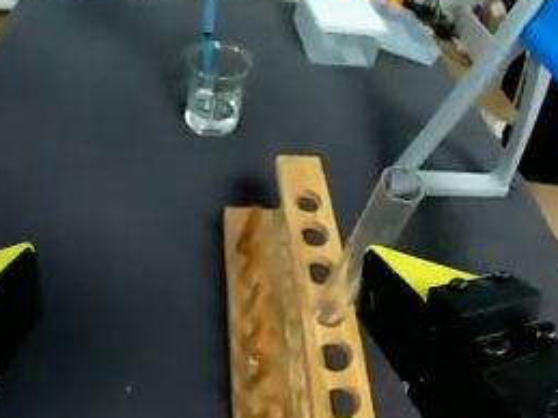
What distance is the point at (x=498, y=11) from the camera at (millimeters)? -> It's roughly 2060 mm from the lens.
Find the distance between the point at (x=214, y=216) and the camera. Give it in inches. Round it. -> It's roughly 16 in from the lens.
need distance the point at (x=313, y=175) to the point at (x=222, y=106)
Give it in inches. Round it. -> About 6 in, straight-line.
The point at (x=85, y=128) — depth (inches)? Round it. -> Roughly 17 in from the viewpoint.
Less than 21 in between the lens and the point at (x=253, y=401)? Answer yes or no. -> yes
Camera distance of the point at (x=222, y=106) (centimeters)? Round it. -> Depth: 45 cm.
